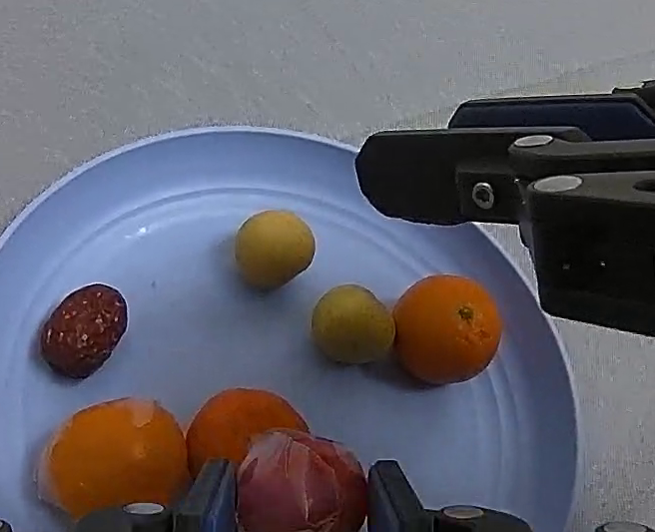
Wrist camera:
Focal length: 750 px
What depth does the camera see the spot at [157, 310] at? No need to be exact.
~24 centimeters
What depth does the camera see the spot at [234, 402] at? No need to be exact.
~21 centimeters
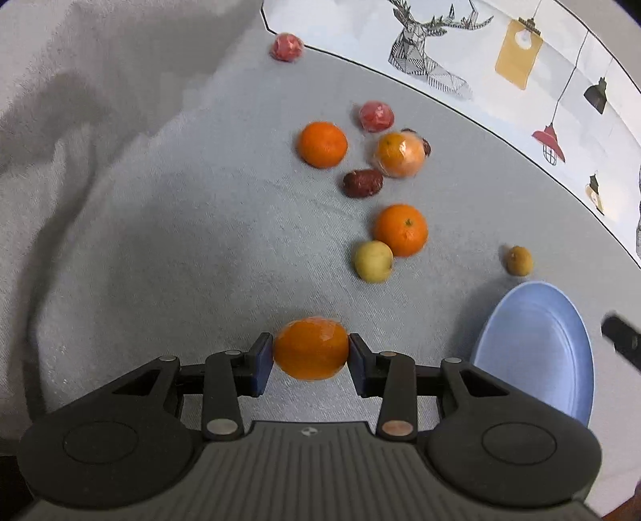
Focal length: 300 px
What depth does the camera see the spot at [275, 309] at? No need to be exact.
~18 centimeters
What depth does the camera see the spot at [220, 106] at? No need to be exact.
~23 centimeters
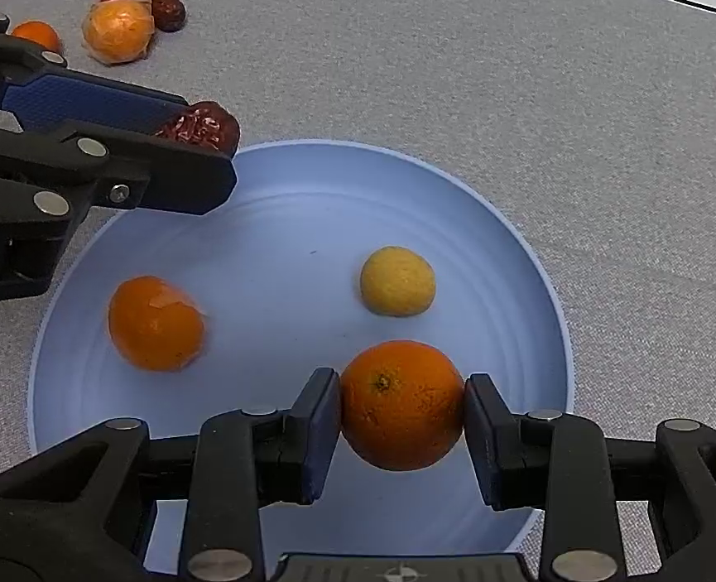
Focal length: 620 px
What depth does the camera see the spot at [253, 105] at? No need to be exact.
~31 centimeters
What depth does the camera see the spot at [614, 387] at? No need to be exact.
~22 centimeters
